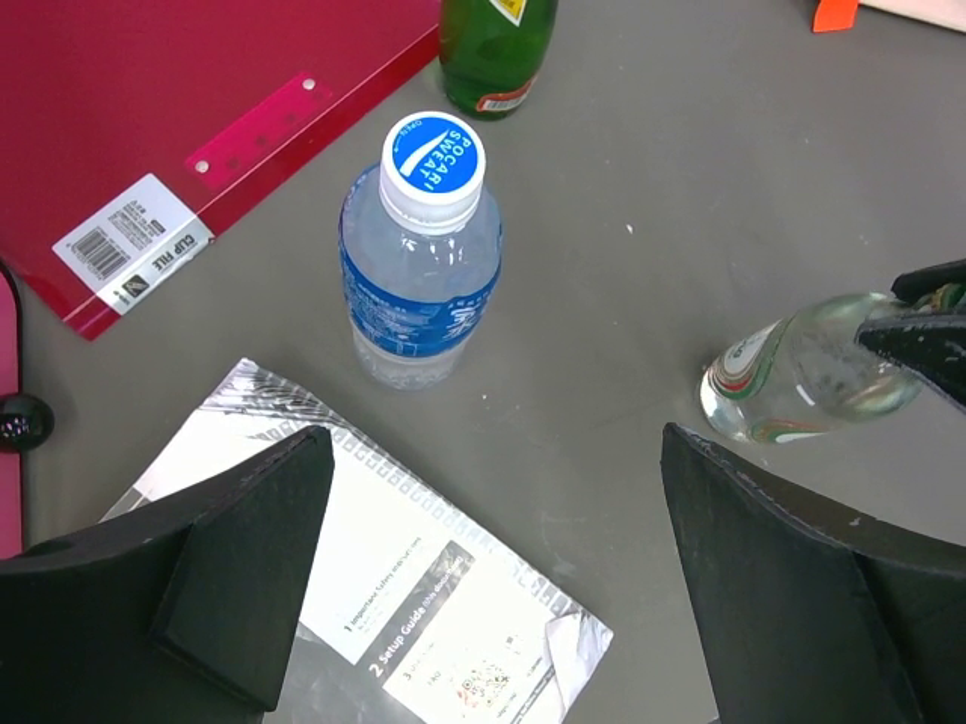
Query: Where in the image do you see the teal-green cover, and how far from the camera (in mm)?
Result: I can't see the teal-green cover here.
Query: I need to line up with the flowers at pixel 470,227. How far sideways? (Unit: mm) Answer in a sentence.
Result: I can't find the flowers in this picture.
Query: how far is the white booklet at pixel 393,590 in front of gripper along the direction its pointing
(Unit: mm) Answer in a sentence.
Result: Depth-wise, along the approach, the white booklet at pixel 393,590 lies in front of the fingers by 28 millimetres.
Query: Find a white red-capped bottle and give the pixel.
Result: There isn't a white red-capped bottle in this view.
